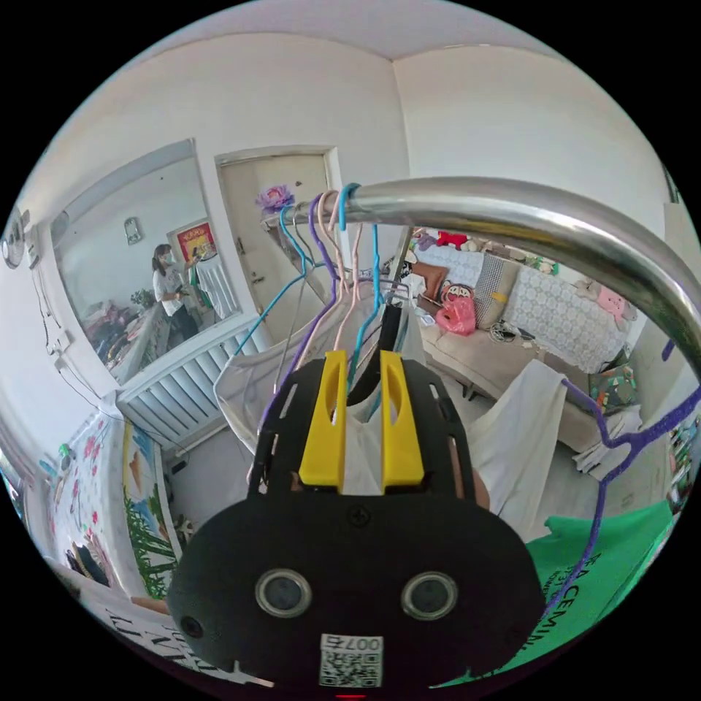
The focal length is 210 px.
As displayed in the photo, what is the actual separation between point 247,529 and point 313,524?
1.8cm

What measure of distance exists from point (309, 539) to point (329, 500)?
0.040 feet

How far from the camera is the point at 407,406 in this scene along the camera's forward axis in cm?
8.1

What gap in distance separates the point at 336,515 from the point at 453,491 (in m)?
0.037

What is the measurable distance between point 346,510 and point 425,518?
0.021 m

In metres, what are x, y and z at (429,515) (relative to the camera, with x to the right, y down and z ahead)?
(0.021, 0.041, 0.043)

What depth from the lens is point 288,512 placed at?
0.044 m

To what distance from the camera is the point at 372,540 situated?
0.039 meters

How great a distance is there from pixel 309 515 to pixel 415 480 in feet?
0.112

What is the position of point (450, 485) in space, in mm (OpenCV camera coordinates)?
(31, 41, 54)

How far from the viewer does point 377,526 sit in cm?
4.2

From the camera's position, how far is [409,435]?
70 mm

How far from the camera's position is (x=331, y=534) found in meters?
0.040

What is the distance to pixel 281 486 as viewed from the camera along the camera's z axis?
5.6cm

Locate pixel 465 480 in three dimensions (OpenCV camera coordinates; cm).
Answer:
(3.8, 4.0, 5.5)

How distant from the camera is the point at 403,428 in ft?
0.239

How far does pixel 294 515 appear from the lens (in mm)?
43
